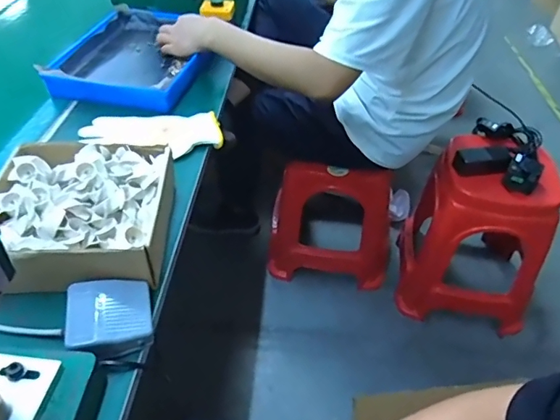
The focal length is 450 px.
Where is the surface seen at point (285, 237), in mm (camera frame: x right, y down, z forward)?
(19, 85, 1392)

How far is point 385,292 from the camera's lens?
1.430 meters

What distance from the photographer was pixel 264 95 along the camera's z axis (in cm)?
109.3

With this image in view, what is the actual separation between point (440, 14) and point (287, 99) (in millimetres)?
385

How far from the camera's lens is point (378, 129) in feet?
3.338

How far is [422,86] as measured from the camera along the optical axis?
0.935 m

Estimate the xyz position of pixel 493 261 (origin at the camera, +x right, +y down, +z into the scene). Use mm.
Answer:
(689, 166, 1440)

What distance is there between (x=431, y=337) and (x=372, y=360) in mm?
188

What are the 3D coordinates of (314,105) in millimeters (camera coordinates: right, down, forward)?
(81, -242, 1044)

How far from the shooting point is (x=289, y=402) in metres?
1.194

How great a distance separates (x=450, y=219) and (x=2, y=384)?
1010 mm

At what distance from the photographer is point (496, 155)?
1.111 m

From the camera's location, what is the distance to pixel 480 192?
1068 mm

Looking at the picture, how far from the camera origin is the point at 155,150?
1.985 feet

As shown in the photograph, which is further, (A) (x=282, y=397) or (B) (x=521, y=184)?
(A) (x=282, y=397)

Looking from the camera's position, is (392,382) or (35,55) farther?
(35,55)

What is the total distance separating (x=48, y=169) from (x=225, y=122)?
0.601 meters

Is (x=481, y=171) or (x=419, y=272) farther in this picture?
(x=419, y=272)

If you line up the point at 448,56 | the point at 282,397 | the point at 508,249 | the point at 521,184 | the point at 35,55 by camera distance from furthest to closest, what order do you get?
the point at 35,55 → the point at 508,249 → the point at 282,397 → the point at 521,184 → the point at 448,56

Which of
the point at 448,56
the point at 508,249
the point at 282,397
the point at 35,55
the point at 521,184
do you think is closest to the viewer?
the point at 448,56

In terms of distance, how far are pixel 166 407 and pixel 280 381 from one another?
0.335 meters

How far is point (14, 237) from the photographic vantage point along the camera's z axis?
50.6 centimetres

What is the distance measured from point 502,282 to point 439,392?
0.614 meters
